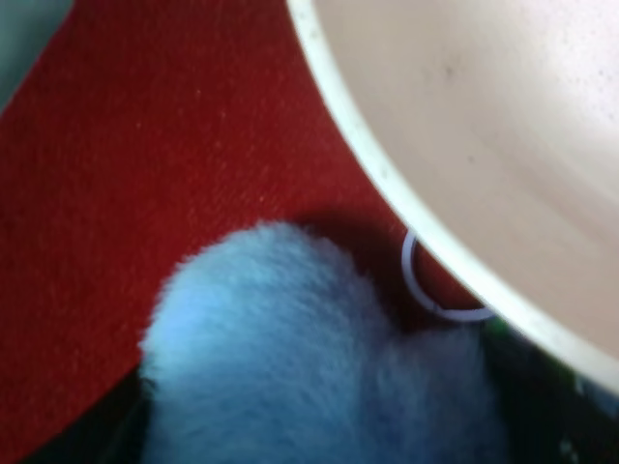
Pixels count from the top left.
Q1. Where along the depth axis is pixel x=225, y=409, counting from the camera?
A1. I'd estimate 13.3 cm.

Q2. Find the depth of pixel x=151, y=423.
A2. Approximately 9.0 cm.

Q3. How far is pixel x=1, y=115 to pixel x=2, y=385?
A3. Roughly 7.6 cm in a straight line.

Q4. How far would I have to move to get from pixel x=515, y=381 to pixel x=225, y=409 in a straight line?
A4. Straight line: 6.6 cm.

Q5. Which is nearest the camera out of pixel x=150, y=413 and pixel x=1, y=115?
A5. Pixel x=150, y=413 is closer.

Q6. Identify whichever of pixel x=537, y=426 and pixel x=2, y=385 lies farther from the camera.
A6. Pixel x=2, y=385 lies farther out.

